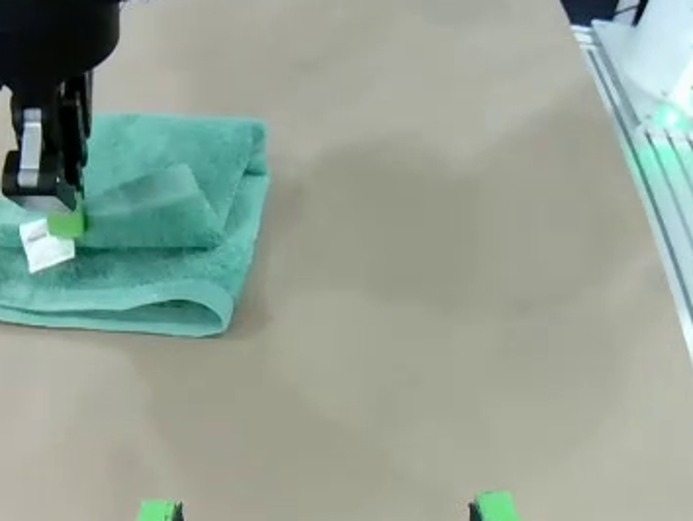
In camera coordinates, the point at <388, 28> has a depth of 643 mm.
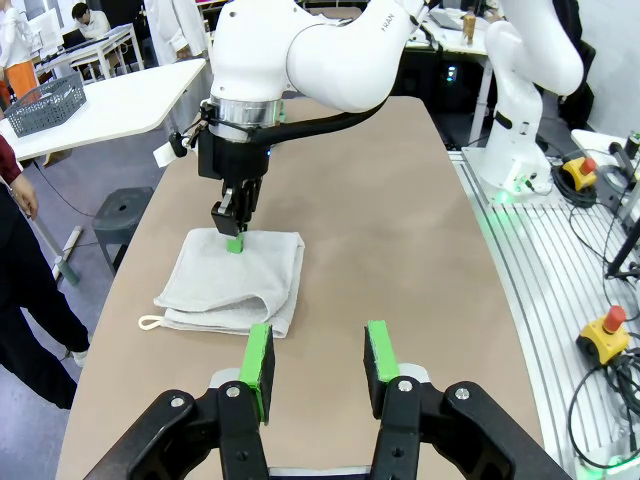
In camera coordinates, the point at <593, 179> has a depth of 785 mm.
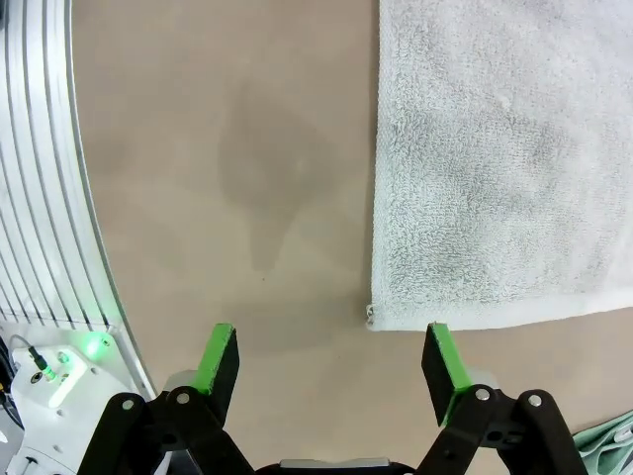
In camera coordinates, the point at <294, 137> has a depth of 142 mm.
